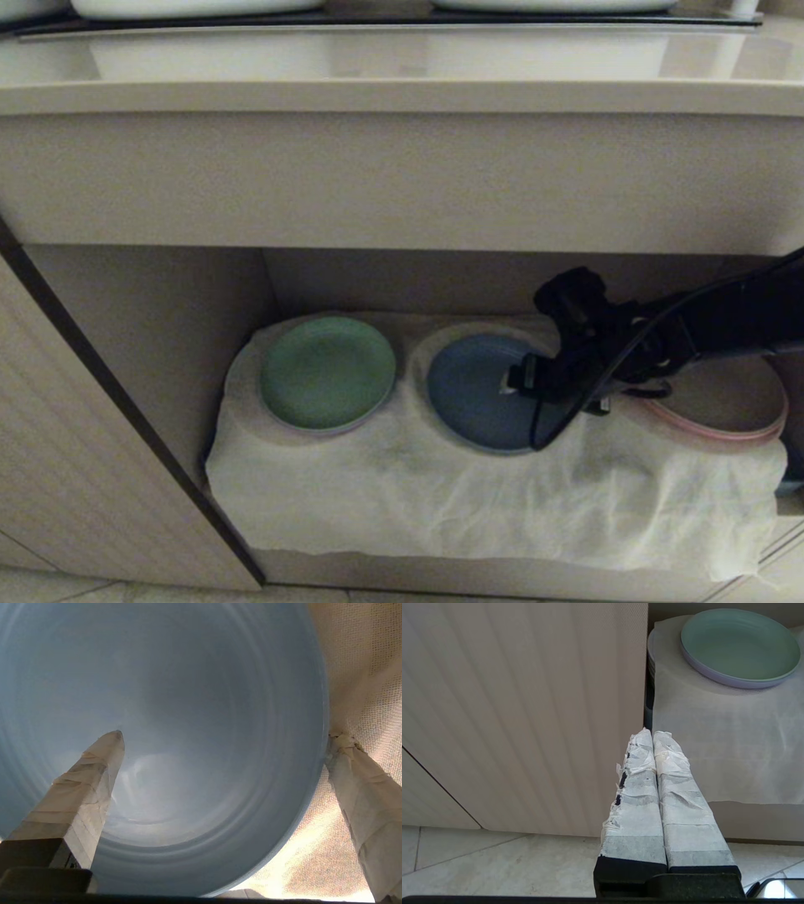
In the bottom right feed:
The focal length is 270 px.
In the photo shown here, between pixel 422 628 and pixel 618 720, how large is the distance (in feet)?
0.775

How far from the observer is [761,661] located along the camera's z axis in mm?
432

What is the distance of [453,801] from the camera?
0.617 m

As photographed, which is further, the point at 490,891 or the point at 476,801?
the point at 490,891

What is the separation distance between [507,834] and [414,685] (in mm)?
524

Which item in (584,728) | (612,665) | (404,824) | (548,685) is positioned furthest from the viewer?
(404,824)

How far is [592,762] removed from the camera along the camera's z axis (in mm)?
452

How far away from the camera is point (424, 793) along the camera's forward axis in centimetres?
60.1

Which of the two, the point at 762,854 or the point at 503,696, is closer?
the point at 503,696

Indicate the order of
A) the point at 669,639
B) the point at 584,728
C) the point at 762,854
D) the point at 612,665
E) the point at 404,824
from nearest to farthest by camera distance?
the point at 612,665 < the point at 584,728 < the point at 669,639 < the point at 762,854 < the point at 404,824

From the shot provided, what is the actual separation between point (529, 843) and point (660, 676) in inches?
22.99

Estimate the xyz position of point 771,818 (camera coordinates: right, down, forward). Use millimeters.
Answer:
(381, 148, 578)

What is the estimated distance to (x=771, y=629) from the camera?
0.460 meters

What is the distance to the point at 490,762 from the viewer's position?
481 mm

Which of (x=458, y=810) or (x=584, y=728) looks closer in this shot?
(x=584, y=728)

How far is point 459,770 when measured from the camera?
51.2 centimetres

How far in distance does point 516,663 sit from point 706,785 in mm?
362

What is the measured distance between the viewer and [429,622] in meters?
0.297

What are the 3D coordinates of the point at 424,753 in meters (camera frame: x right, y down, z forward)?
(-0.297, 0.000, 0.483)

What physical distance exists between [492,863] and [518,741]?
46.7cm

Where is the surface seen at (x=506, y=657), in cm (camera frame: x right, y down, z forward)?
(-10.7, -10.8, 31.5)

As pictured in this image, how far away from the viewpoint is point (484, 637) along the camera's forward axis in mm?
300

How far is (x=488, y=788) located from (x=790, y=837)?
2.382 feet
